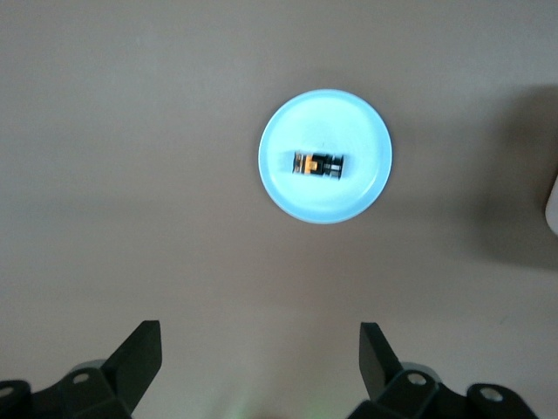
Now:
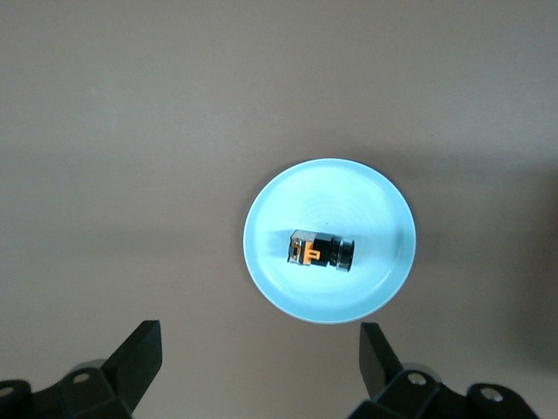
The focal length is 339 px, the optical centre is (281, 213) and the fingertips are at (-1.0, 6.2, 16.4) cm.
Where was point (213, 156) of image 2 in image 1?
[233, 92]
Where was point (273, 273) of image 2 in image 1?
[282, 185]
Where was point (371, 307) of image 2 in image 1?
[359, 209]
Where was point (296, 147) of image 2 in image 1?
[299, 82]
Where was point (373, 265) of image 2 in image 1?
[360, 177]
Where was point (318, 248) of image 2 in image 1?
[316, 159]
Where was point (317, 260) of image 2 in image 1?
[315, 170]
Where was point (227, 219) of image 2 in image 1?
[245, 144]
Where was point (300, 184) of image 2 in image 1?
[302, 112]
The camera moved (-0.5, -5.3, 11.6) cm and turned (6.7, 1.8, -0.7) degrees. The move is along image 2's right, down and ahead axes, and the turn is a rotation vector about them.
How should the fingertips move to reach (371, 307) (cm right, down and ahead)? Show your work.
Same point in image 1: (359, 209)
Lens distortion: small
With the camera's turn undone = (359, 209) rotated by (-6.7, -1.8, 0.7) degrees = (348, 250)
Shift in y = 250 − 307 = -57 px
Pixels from centre = 250 − 213 = 37 px
Depth = (focal length × move down − pixels from centre × move ahead) / shift = (339 × (-5.3) − 37 × 11.6) / (-57) = (-1796.7 − 429.2) / (-57) = -2225.9 / (-57) = 39.1 cm
Right of the camera = (x − centre x) × depth / focal length = (371 − 281) × 39.1 / 339 = 10.4 cm
Down from the camera = (y − centre y) × depth / focal length = (307 − 213) × 39.1 / 339 = 10.8 cm
Offset = (right, down, depth) − fingertips = (10.4, 10.8, 39.1) − (-1.0, 6.2, 16.4) = (11.4, 4.6, 22.7) cm
Is that point where the fingertips would close? no
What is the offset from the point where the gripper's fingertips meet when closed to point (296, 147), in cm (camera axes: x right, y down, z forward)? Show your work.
Same point in image 1: (299, 82)
Lens distortion: small, but there's too little parallax to triangulate reliably
Depth by eye ≈ 36.7 cm
Right of the camera = (x − centre x) × depth / focal length = (296 − 281) × 36.7 / 339 = 1.6 cm
Down from the camera = (y − centre y) × depth / focal length = (147 − 213) × 36.7 / 339 = -7.1 cm
Offset = (right, down, depth) − fingertips = (1.6, -7.1, 36.7) − (-1.0, 6.2, 16.4) = (2.6, -13.3, 20.3) cm
Is that point where the fingertips would close? no
